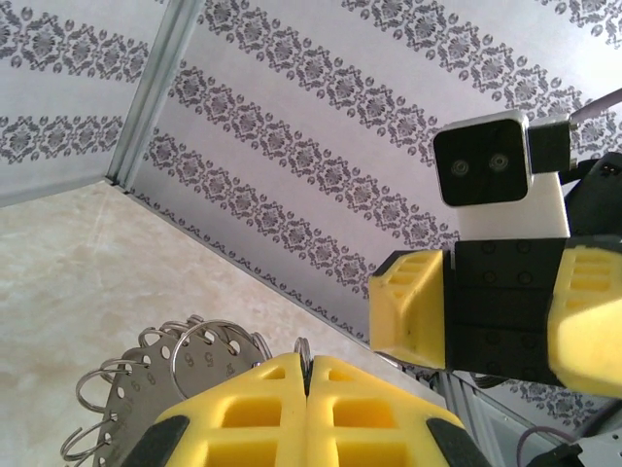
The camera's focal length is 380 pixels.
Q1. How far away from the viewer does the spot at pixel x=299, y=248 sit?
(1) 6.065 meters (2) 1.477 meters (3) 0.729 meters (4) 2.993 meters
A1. (3) 0.729 meters

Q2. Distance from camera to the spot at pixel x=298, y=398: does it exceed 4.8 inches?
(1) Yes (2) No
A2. (2) No

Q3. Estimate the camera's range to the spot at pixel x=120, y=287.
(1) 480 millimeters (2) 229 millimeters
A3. (1) 480 millimeters

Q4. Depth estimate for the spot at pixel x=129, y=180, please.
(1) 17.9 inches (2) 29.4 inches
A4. (2) 29.4 inches

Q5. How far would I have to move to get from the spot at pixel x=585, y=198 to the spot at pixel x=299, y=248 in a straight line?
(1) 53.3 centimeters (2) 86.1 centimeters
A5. (1) 53.3 centimeters

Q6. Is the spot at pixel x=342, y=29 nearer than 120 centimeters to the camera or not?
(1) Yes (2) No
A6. (1) Yes

